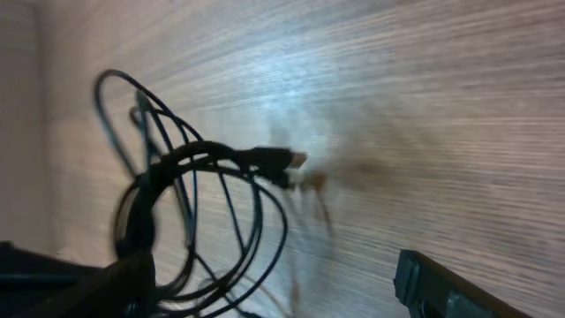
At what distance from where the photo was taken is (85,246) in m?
0.553

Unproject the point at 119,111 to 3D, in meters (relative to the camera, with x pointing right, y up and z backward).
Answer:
(-0.233, 0.068, -0.414)

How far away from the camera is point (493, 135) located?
14.5 cm

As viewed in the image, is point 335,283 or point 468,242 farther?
point 335,283

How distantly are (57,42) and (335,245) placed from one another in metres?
0.677

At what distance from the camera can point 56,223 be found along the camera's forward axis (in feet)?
2.213

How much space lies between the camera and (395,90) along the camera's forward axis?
0.173 metres

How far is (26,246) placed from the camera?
0.673m

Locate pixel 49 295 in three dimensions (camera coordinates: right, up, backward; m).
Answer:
(-0.105, -0.062, -0.129)

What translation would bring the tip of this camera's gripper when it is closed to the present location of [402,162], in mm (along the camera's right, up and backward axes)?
(75, 33, -79)

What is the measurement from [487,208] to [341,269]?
0.333 feet

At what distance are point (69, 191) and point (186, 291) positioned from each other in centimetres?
42.7

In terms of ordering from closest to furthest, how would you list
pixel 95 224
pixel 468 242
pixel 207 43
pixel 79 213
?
pixel 468 242
pixel 207 43
pixel 95 224
pixel 79 213

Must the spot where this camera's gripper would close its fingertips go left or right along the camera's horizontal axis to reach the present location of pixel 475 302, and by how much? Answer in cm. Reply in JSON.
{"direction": "right", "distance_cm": 4.3}

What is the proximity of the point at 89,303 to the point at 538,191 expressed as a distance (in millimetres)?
182

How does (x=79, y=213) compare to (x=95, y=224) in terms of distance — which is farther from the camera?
(x=79, y=213)

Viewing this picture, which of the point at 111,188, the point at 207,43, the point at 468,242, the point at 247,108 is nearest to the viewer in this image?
the point at 468,242

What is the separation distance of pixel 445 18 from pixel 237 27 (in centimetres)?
16.7

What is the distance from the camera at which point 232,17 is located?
25.6 cm

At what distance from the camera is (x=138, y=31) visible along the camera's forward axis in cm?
36.4

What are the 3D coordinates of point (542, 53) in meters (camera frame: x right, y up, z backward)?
(0.122, 0.049, -0.132)

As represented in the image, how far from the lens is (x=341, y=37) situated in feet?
0.632

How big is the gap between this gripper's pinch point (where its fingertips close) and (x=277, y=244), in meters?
0.151

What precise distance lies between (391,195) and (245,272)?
0.159 meters

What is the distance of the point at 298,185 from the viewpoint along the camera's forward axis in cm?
22.4

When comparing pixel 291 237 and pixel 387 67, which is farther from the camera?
pixel 291 237

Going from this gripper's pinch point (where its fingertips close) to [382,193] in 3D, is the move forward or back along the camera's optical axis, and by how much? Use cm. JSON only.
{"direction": "forward", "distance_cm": 8.8}
